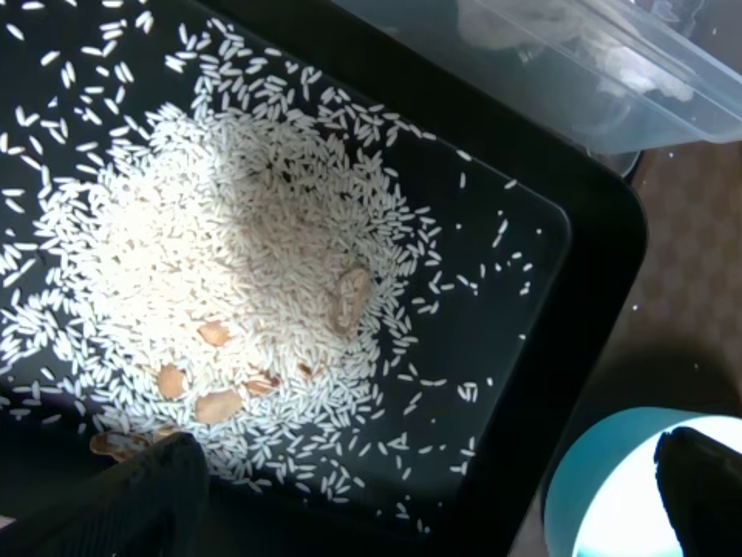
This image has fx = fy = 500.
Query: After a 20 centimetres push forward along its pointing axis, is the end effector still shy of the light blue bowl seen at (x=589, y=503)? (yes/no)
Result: no
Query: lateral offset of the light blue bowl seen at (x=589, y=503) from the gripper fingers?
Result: right by 7.0 centimetres
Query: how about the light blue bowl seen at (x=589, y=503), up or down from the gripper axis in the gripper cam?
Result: down
